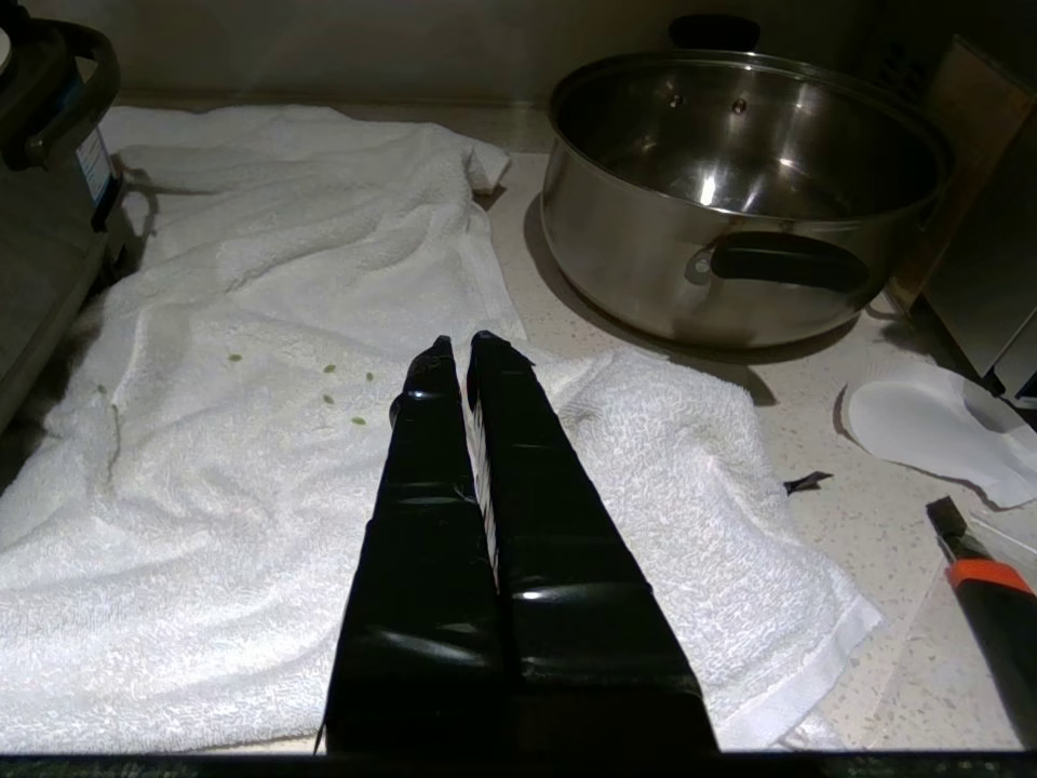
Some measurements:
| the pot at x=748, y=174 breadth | 0.217 m |
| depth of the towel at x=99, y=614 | 0.320 m |
